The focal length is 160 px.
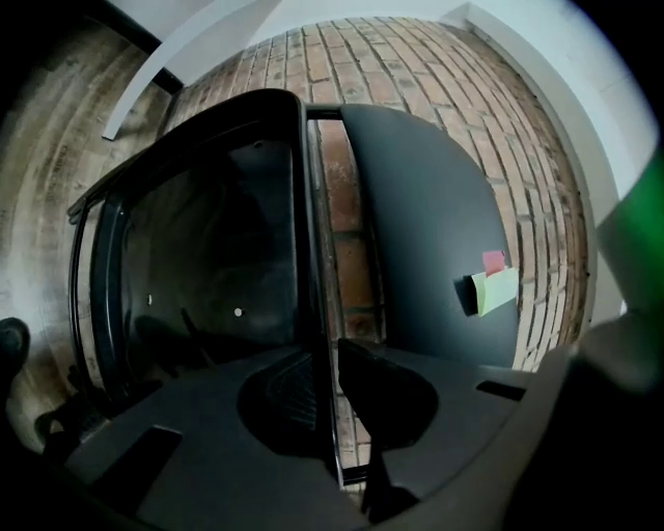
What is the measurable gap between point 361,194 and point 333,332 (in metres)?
0.217

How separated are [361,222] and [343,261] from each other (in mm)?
63

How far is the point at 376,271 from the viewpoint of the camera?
0.725 feet

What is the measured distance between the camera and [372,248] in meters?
0.219

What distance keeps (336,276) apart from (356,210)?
0.336 feet

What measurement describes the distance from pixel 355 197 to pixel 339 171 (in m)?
0.051

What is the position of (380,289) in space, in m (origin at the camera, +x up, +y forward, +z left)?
(-0.040, 0.220, -0.070)

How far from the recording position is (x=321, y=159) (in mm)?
228

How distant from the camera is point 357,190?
221 mm

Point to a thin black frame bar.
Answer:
(319, 310)

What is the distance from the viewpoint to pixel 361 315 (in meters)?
0.227

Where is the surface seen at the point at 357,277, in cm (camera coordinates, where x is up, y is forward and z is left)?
(-2.2, 22.6, -3.7)

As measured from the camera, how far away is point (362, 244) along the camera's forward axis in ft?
0.731

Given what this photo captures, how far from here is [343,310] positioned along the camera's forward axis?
0.231 metres

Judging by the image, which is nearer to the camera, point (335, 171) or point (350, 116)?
point (350, 116)

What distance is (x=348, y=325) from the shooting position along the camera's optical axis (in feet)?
0.757
